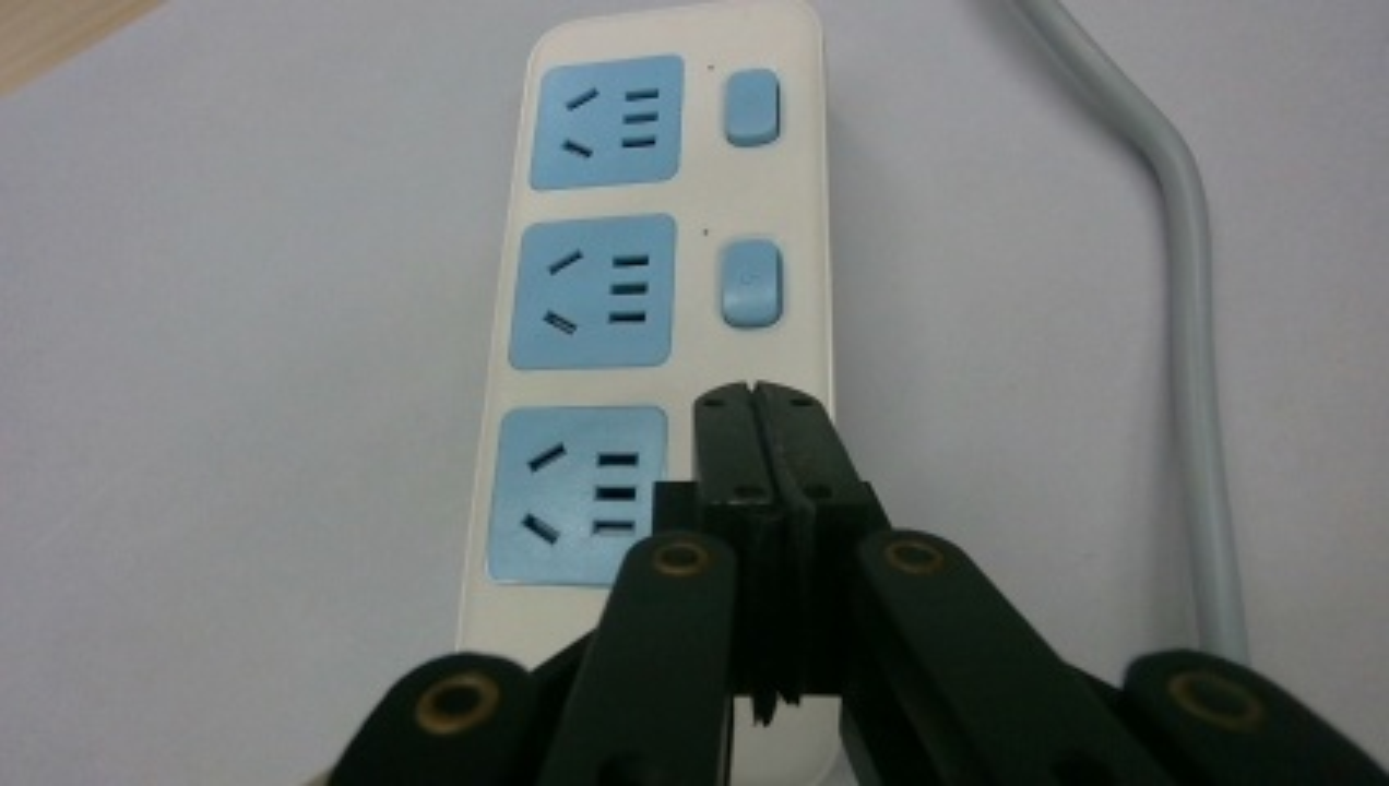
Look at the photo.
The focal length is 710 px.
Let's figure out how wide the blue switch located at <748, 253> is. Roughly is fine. 1 centimeter
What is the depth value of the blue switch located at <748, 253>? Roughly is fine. 14 centimeters
